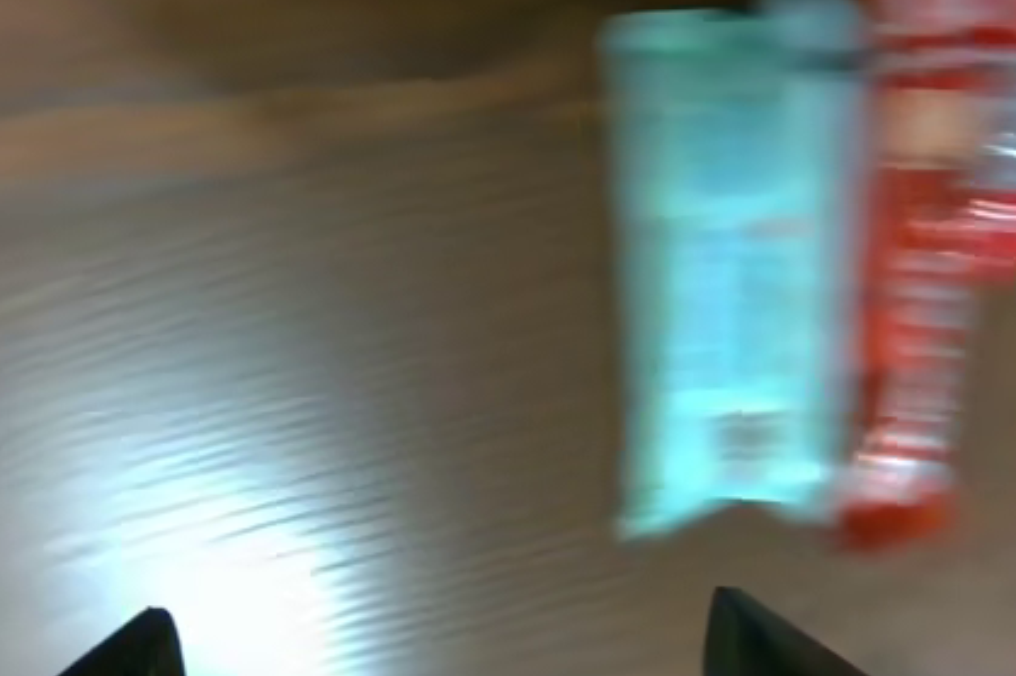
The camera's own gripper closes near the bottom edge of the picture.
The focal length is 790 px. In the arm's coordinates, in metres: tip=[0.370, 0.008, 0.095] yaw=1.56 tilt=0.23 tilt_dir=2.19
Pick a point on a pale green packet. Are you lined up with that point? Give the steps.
Pale green packet: at (735, 102)
Going straight down, the gripper lands at: (345, 398)
Offset right in the picture: about 0.084 m
Offset up in the picture: about 0.070 m
Picture right, in the arm's axes = (cos(yaw), sin(yaw)) = (cos(1.56), sin(1.56)) = (0.011, 1.000)
Picture up, in the arm's axes = (-sin(yaw), cos(yaw)) = (-1.000, 0.011)
Move = offset right * picture right + offset up * picture up = 0.084 * (0.011, 1.000) + 0.070 * (-1.000, 0.011) = (-0.069, 0.085) m
Goal = tip + move = (0.370, 0.008) + (-0.069, 0.085) = (0.301, 0.093) m
Length of the move = sqrt((-0.069)^2 + 0.085^2) = 0.109 m
Lined up (within 0.02 m)? 0.109 >= 0.02, so no
